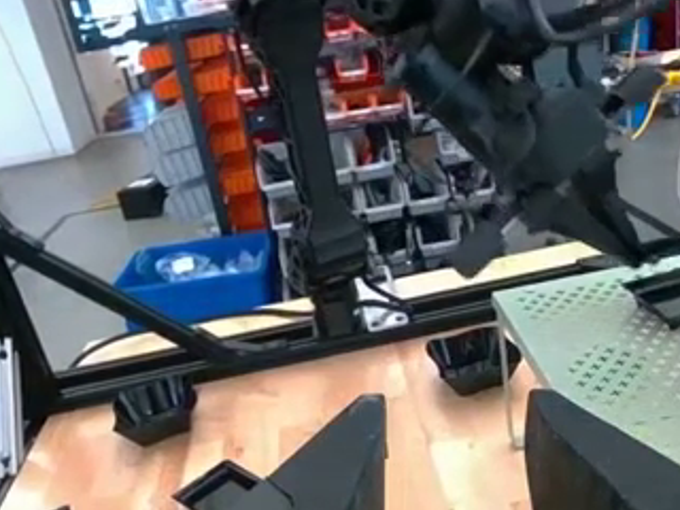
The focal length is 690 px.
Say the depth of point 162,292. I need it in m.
2.295
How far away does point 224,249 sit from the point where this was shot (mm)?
2532
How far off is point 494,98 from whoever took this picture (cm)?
43.4
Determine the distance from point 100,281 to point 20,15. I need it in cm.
502.7
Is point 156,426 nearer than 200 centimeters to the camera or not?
yes
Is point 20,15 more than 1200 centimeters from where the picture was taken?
no
